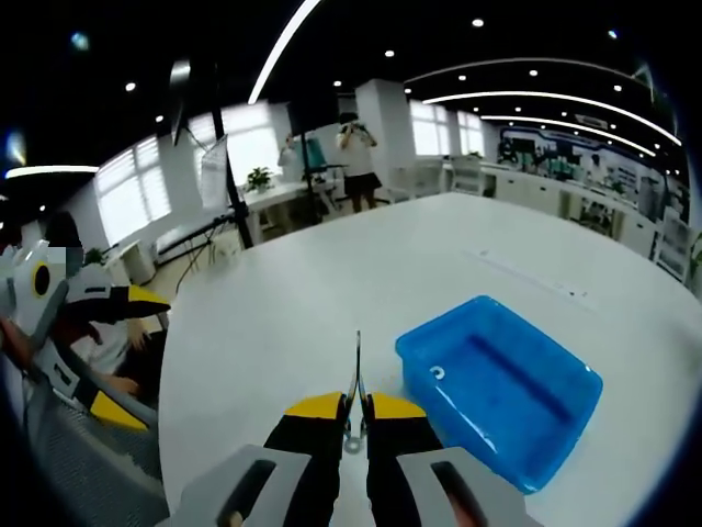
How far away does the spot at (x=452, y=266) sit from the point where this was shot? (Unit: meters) The depth is 0.383 m.
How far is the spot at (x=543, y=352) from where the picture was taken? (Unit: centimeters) Roughly 15.2 cm.
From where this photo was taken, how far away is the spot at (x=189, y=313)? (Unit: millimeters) That's 364 mm.
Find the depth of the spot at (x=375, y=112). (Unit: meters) Its depth is about 3.201 m.
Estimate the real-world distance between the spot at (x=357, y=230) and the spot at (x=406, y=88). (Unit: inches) It's about 183.9 in.
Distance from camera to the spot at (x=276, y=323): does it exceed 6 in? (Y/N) Y.
